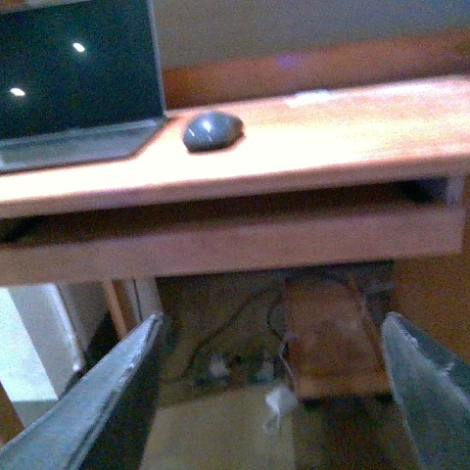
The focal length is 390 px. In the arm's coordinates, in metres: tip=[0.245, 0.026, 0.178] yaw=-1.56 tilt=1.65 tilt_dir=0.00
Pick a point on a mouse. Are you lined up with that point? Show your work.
Mouse: at (214, 129)
Spot straight below the gripper: below the picture
Error right in the picture ~ -0.038 m
Error up in the picture ~ 0.379 m
Picture right, in the arm's axes = (cos(yaw), sin(yaw)) = (cos(-1.56), sin(-1.56)) = (0.011, -1.000)
Picture up, in the arm's axes = (-sin(yaw), cos(yaw)) = (1.000, 0.011)
Move = error right * picture right + error up * picture up = -0.038 * (0.011, -1.000) + 0.379 * (1.000, 0.011) = (0.379, 0.042) m
Target = tip + move = (0.245, 0.026) + (0.379, 0.042) = (0.624, 0.068) m
Distance to move = sqrt(0.379**2 + 0.042**2) = 0.381 m
Lined up (within 0.02 m)? 0.381 >= 0.02, so no
